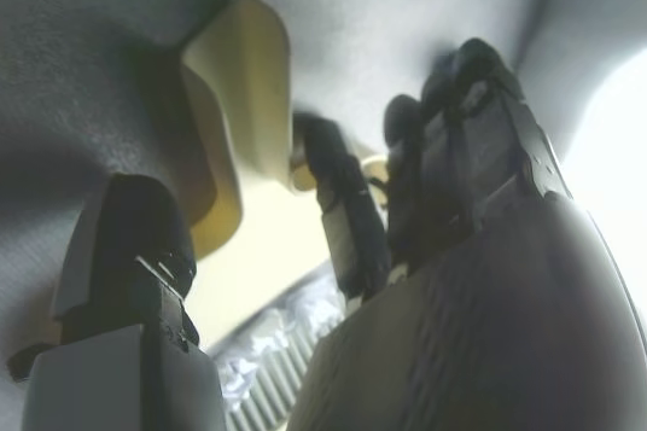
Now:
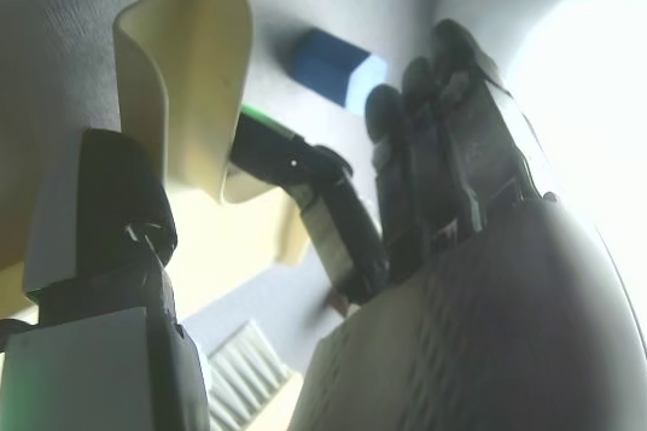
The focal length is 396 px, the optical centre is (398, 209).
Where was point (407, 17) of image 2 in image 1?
[512, 50]
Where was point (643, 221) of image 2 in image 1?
out of view
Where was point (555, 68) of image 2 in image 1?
[629, 101]
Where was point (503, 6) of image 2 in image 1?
[592, 49]
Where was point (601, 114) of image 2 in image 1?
out of view
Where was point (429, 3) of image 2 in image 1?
[528, 40]
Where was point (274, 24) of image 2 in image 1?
[440, 49]
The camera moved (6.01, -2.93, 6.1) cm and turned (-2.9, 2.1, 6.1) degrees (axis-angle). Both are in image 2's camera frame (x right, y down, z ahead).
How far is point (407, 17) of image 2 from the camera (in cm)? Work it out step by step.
In image 1: (512, 50)
Lens distortion: small
Corrected for the turn = (512, 50) rotated by (2.9, -2.1, -6.1) degrees = (480, 17)
Disparity in x = 480 - 407 = 73 px
Pixels from centre = 480 - 398 = 82 px
Depth = (focal length · move right - pixels from centre · move ahead) / disparity = (396 · 6.01 - 82 · 6.1) / 73 = (2379.96 - 500.2) / 73 = 1879.76 / 73 = 25.8 cm
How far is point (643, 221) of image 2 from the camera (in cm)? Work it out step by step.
In image 1: out of view, so can't triangulate
Depth ≈ 30.4 cm
